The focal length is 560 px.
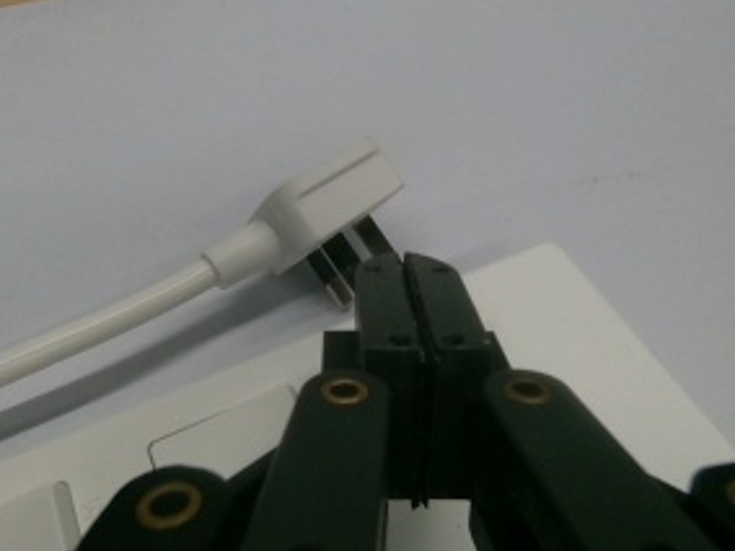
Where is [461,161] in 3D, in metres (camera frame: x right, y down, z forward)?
(0.032, -0.039, 0.195)

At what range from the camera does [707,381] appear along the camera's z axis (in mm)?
157

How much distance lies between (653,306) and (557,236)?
34mm

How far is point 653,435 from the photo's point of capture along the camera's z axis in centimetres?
11.9

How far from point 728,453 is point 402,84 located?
16.0cm

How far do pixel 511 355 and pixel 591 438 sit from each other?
0.062 metres

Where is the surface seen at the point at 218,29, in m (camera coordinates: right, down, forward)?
(-0.060, -0.099, 0.223)

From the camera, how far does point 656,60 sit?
247mm

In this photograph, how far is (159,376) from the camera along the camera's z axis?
0.453ft

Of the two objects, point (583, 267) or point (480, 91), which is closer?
point (583, 267)

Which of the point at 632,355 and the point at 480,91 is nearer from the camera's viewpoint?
the point at 632,355

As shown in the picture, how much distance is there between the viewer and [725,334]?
0.547 ft

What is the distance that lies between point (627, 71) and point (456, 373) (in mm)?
213

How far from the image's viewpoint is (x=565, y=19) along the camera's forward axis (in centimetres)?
25.8

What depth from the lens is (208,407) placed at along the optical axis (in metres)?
0.109

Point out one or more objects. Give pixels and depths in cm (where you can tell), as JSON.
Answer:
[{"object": "white cable", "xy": [32, 353]}, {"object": "strip", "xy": [601, 347], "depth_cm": 13.0}]

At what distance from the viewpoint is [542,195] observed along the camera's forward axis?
191 mm

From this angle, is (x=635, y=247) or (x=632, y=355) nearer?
(x=632, y=355)
